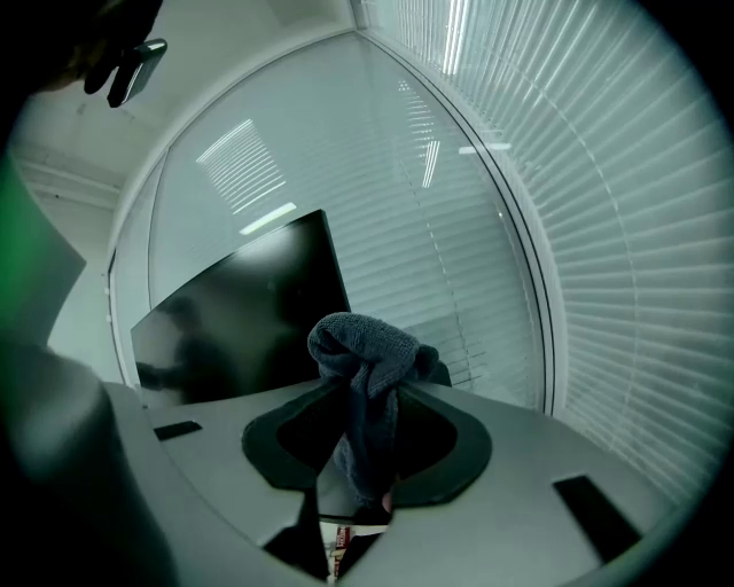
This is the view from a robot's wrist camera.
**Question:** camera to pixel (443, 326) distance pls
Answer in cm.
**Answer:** It's about 30.4 cm away.

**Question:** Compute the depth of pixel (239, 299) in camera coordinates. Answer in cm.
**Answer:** Approximately 15.9 cm.

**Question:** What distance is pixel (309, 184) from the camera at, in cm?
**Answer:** That's 34.8 cm.

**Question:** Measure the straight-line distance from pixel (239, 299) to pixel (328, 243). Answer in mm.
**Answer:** Estimated: 114 mm.

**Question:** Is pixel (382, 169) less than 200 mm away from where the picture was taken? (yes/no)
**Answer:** no

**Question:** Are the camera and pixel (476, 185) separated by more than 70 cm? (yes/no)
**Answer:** no

